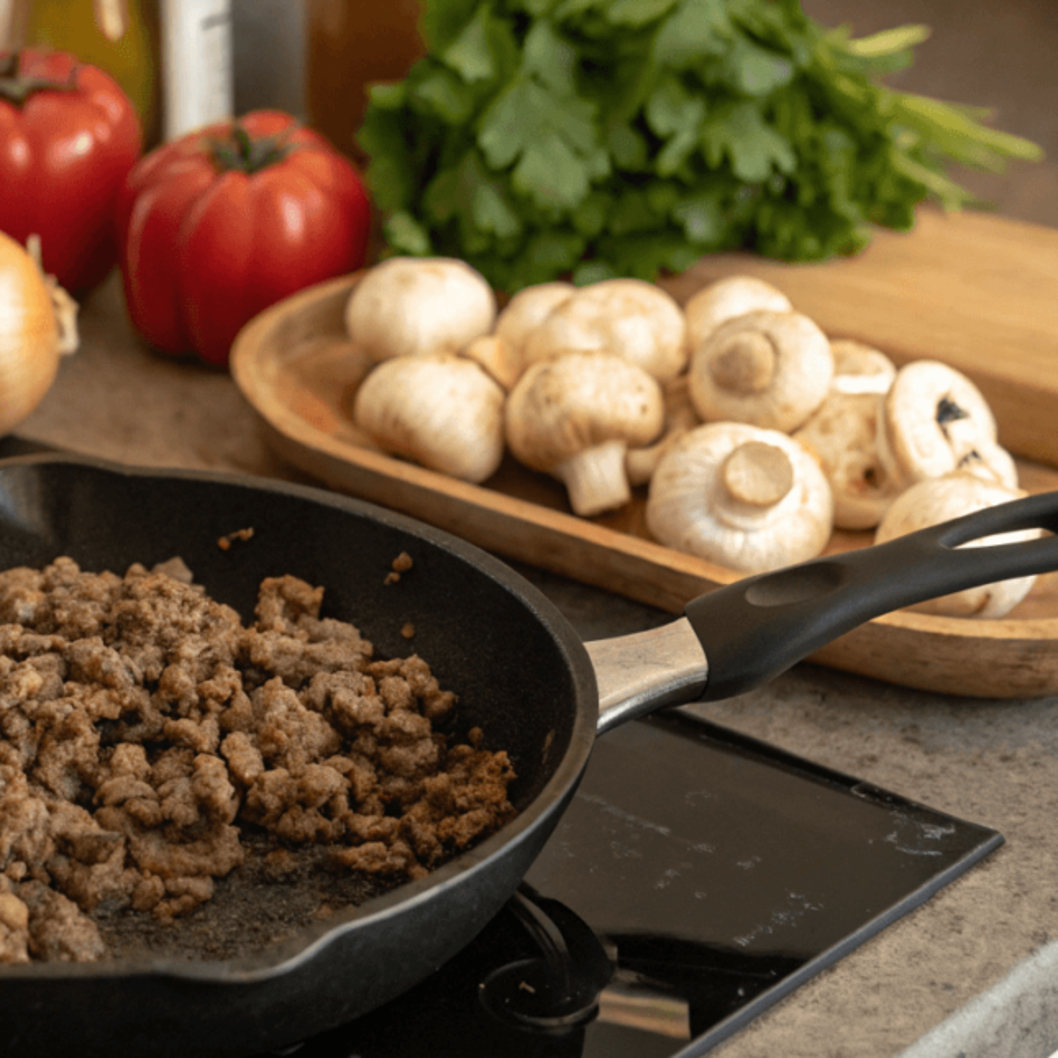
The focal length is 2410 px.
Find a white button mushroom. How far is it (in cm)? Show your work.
Pixel: (738, 497)
Opposite edges: (650, 481), (830, 515)
Apparent span = sqrt((830 - 650)**2 + (515 - 481)**2) = 183 px
True span ~ 5.3 cm
Distance = focal length * true span / apparent span = 2410 * 5.3 / 183 = 69.8 cm
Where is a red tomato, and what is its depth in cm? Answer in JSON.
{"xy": [20, 155], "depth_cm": 86.5}
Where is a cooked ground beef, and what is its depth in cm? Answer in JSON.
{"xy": [31, 768], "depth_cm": 59.6}
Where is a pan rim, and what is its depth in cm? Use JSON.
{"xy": [58, 973], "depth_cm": 49.3}
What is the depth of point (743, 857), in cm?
59.4
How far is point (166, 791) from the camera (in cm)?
58.5
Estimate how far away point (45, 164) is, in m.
0.867
